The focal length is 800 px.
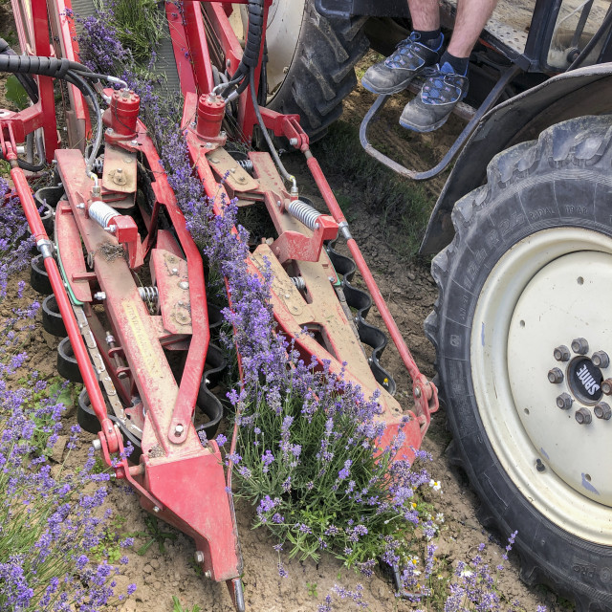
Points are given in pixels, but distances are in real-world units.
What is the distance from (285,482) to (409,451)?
1.42 feet

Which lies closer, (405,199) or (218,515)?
(218,515)

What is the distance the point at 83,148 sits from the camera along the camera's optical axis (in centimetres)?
330

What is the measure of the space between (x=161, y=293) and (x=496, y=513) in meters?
1.30

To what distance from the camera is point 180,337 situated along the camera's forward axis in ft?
8.49

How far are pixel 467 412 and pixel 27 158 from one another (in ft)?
7.45

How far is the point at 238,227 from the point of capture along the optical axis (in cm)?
278

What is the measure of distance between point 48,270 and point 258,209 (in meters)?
1.00

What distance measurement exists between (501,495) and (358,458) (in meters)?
0.48

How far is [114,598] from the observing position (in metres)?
2.21

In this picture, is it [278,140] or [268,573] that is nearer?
[268,573]

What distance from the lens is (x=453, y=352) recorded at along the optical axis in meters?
2.66

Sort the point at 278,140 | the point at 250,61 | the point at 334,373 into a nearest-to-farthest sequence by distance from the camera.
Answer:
1. the point at 334,373
2. the point at 250,61
3. the point at 278,140

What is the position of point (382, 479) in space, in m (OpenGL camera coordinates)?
(0.24, -0.53, -2.45)

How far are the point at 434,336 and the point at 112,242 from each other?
1163 mm

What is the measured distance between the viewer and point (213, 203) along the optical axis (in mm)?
2834

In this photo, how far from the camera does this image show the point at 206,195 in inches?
117

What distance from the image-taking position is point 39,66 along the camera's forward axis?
2.95 m

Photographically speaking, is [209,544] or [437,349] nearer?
[209,544]

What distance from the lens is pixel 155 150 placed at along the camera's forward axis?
311 centimetres

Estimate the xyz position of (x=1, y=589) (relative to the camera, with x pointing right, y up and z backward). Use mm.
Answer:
(-726, -676, -1902)

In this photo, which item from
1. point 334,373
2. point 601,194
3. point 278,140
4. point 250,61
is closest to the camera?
point 601,194

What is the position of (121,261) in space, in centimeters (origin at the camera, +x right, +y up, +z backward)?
(-63, 15, -272)
